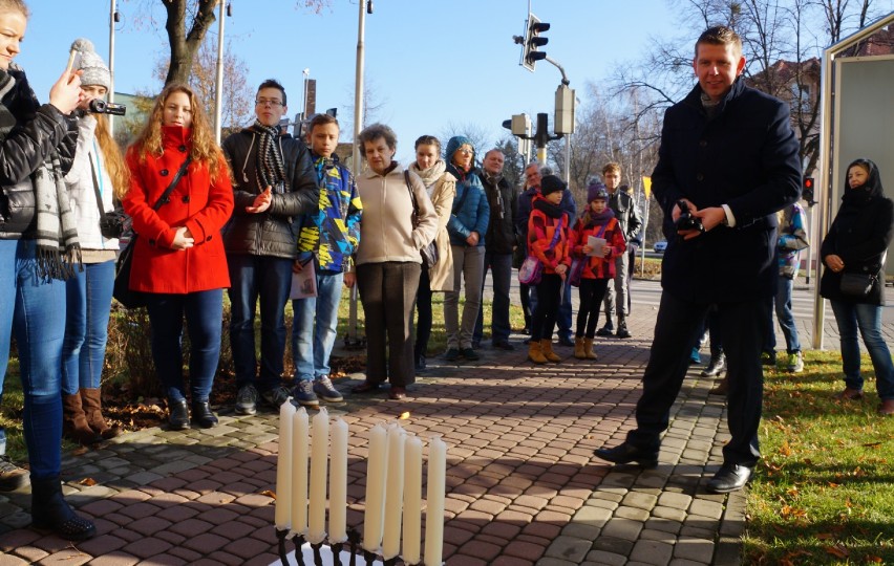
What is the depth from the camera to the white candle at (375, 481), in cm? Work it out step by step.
Opposite edges: (379, 424), (372, 553)
True span parallel to the image plane ≈ 35.6 cm
Apparent span = √((379 - 372)² + (553 - 424)²) = 129 px
Focal length ≈ 790 px
Depth = focal length · true span / apparent span = 790 · 35.6 / 129 = 218.0 cm
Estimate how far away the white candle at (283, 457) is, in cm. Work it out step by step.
Opposite edges: (287, 399), (282, 530)
True span parallel to the image plane ≈ 40.5 cm
Apparent span = √((287 - 282)² + (530 - 399)²) = 131 px
Depth = focal length · true span / apparent span = 790 · 40.5 / 131 = 244.2 cm
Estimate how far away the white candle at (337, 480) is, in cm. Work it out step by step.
Opposite edges: (339, 418), (337, 542)
True span parallel to the image plane ≈ 36.1 cm
Apparent span = √((339 - 337)² + (542 - 418)²) = 124 px
Depth = focal length · true span / apparent span = 790 · 36.1 / 124 = 230.0 cm
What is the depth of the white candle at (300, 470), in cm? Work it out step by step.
Opposite edges: (301, 407), (299, 535)
True span parallel to the image plane ≈ 38.6 cm
Apparent span = √((301 - 299)² + (535 - 407)²) = 128 px
Depth = focal length · true span / apparent span = 790 · 38.6 / 128 = 238.2 cm
